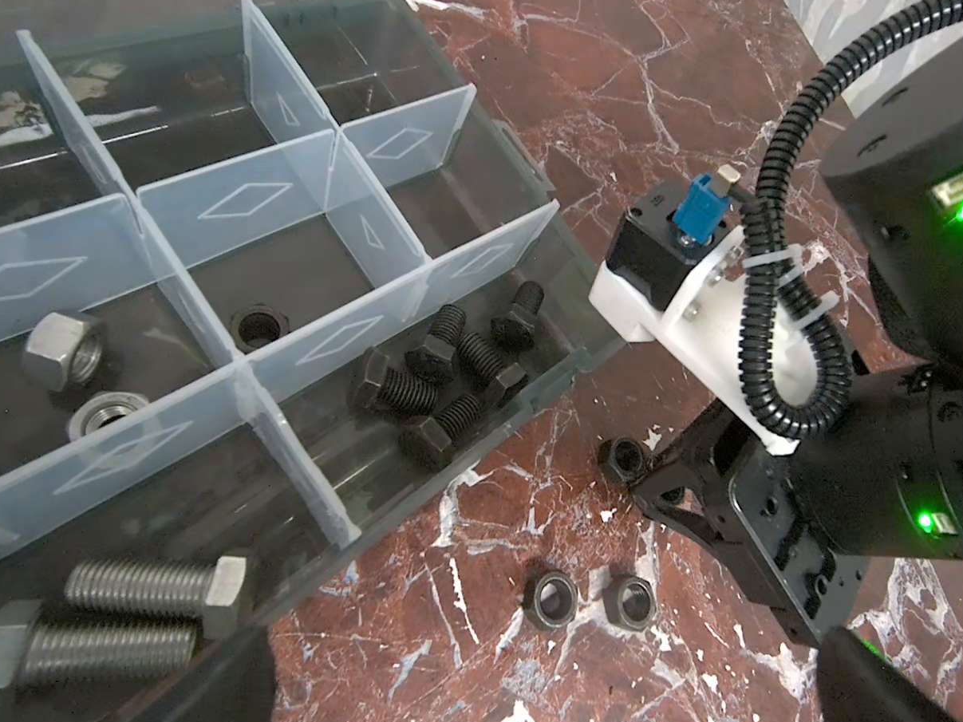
**What is the two-direction offset between the gripper axis and the nut at <67, 342>?**
Left: 15.6cm, up: 1.3cm

**How would the gripper need to translate, in its own coordinates, for its tips to touch the dark grey plastic organizer case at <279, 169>?**
Left: 10.1cm, up: 5.5cm, forward: 15.4cm

**In the direction the gripper is pointing, how far off is the nut at <67, 342>?**
9.9cm

